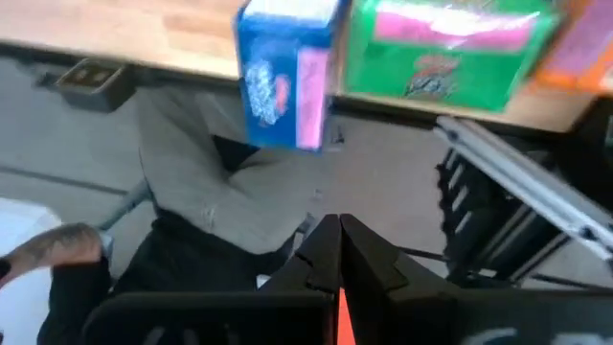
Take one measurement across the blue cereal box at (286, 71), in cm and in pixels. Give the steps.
Real span ≈ 4.2 cm
Edges: (239, 68), (327, 75)
Apparent span = √((327 - 239)² + (75 - 68)²) = 88 px
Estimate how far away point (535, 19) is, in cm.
11.2
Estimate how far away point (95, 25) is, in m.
0.286
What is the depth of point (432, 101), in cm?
13.9
